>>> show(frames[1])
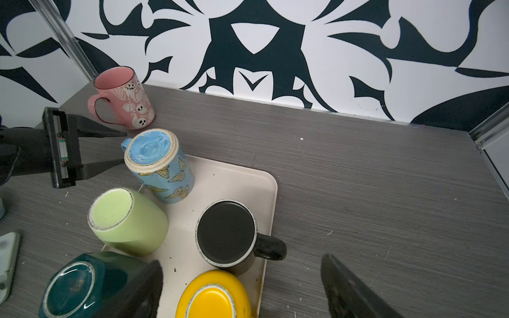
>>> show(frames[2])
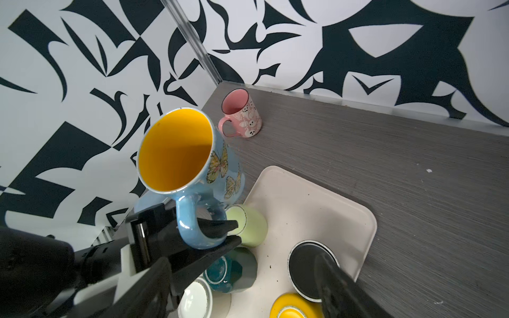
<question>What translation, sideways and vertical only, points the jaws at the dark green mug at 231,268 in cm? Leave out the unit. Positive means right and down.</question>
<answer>-1.8, +21.8</answer>
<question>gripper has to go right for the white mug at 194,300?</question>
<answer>no</answer>
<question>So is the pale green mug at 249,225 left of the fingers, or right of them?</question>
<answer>right</answer>
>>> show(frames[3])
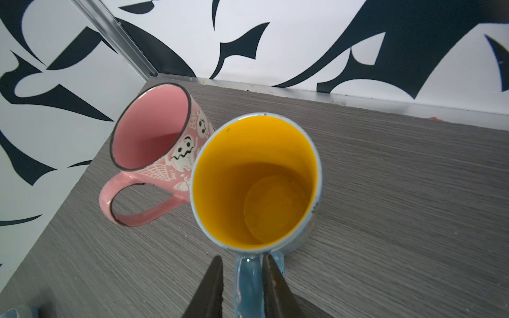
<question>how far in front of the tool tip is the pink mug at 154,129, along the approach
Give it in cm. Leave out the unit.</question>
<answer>13.3</answer>
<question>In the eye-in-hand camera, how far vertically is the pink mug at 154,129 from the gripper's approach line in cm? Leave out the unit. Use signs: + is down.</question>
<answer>-2.7</answer>
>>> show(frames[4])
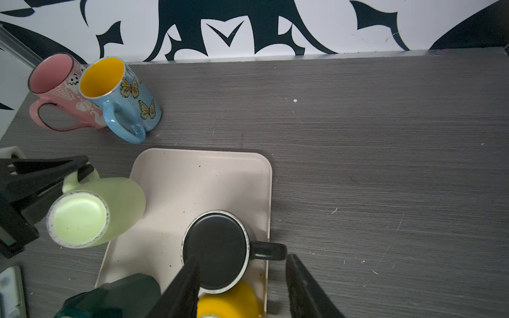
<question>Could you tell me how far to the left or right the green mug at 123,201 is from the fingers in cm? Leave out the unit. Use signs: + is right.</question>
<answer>-16.0</answer>
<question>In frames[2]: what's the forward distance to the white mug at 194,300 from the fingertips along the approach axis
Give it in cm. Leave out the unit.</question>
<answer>13.3</answer>
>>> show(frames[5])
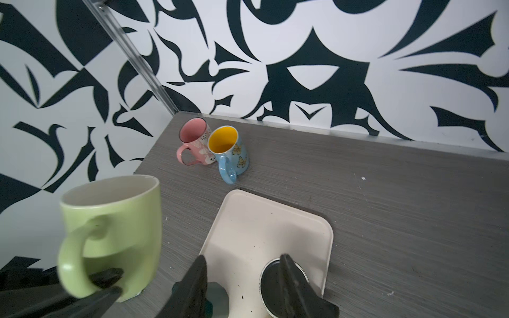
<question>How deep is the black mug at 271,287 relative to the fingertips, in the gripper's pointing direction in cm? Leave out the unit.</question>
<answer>10.7</answer>
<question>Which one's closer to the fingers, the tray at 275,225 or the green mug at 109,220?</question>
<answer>green mug</answer>
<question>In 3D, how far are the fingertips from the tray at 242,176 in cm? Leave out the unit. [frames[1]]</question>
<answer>28.9</answer>
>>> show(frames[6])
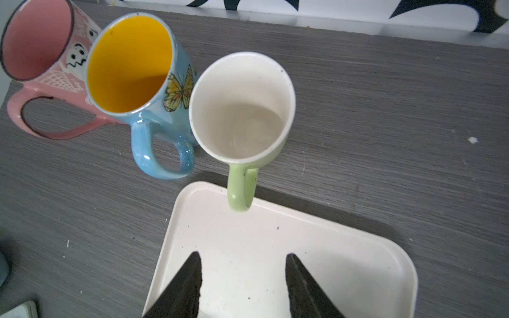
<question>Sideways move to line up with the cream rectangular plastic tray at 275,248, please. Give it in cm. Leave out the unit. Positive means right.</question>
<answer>+4.0</answer>
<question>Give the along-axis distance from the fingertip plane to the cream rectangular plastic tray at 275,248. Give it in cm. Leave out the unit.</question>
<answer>8.2</answer>
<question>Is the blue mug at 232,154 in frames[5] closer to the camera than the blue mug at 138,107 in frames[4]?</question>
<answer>no</answer>
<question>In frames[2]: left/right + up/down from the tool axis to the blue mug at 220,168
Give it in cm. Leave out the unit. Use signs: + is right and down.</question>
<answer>-1.9, -0.7</answer>
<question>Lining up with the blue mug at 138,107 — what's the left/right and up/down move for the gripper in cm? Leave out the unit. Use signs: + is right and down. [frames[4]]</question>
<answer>-19.1, -2.1</answer>
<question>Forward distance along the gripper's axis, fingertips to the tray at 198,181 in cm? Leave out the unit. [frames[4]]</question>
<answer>22.0</answer>
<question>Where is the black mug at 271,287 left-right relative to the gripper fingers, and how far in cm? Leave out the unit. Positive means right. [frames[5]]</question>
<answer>+4.8</answer>
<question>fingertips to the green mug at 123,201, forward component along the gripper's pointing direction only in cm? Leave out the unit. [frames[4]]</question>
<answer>13.5</answer>
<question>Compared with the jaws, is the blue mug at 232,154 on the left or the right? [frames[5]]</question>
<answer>left</answer>
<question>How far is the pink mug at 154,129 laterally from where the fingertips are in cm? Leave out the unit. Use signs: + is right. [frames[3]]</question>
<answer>-9.7</answer>
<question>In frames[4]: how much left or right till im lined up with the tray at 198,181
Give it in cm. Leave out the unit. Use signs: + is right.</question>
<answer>-7.9</answer>
